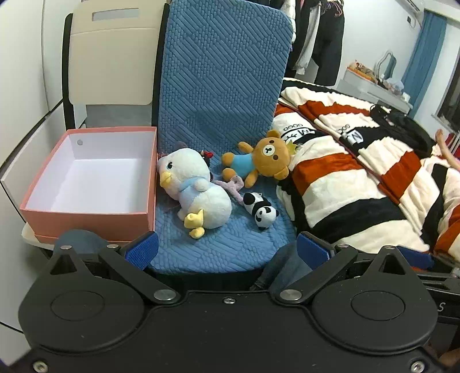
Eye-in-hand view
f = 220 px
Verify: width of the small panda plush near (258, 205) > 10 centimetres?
Nope
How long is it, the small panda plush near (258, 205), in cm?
Approximately 9.9 centimetres
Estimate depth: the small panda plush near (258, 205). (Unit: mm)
Approximately 546 millimetres
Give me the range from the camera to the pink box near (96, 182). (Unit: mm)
Approximately 551 millimetres
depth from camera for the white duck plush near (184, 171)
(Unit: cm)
Approximately 49.4 centimetres
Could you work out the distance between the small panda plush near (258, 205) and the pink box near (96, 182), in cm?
Approximately 46.9 centimetres
